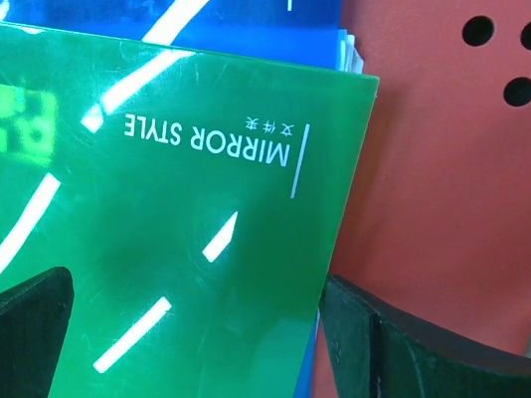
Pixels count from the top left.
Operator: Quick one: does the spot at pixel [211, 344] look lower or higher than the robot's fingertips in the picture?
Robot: The spot at pixel [211, 344] is lower in the picture.
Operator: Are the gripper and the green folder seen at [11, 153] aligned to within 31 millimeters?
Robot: No
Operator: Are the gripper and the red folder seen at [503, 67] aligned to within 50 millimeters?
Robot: No
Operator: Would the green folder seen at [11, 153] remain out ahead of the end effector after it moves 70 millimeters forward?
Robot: No
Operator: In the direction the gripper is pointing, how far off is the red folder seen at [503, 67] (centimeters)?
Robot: About 3.1 centimeters along the axis.
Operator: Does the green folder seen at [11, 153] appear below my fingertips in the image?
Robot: No.
